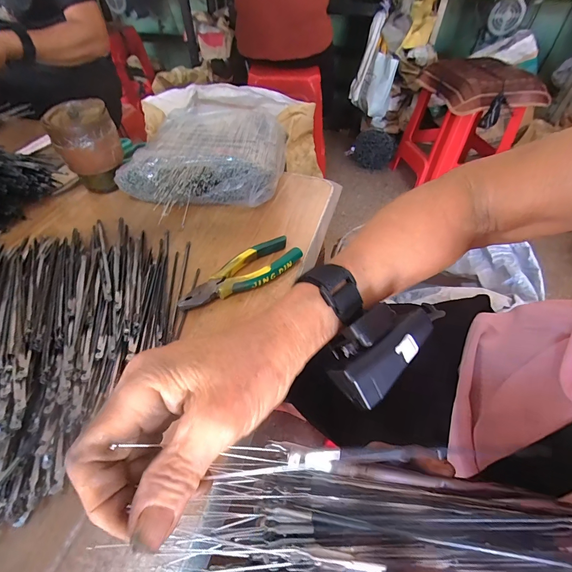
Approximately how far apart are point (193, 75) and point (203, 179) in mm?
1731

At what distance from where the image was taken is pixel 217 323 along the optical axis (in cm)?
34.1

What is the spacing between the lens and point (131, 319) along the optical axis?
32.3cm

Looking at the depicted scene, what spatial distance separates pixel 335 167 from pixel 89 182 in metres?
1.347

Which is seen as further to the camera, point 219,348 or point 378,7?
point 378,7

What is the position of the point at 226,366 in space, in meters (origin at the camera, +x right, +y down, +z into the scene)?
(-0.028, 0.038, 0.150)

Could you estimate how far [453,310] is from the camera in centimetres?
38.0

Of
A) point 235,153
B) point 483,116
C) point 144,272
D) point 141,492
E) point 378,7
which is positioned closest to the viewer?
point 141,492

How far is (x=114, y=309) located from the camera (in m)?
0.329

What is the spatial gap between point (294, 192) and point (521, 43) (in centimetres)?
177.4

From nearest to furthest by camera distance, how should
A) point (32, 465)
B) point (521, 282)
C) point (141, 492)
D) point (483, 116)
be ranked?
point (141, 492) < point (32, 465) < point (521, 282) < point (483, 116)

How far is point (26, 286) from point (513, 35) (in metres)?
2.357

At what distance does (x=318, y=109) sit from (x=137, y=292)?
1.425m

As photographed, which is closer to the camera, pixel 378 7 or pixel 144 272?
pixel 144 272

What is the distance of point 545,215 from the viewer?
22.4cm

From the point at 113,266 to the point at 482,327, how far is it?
42.8 cm

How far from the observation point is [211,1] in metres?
2.163

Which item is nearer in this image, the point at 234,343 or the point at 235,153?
the point at 234,343

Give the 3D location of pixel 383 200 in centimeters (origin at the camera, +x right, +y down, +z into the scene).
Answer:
(49.7, -43.3, 160.3)

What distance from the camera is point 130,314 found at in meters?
0.328

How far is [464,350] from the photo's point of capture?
33.5 cm

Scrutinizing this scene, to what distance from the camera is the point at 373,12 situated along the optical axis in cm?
164.8

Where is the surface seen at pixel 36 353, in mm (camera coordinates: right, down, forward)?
(-213, 57, 269)
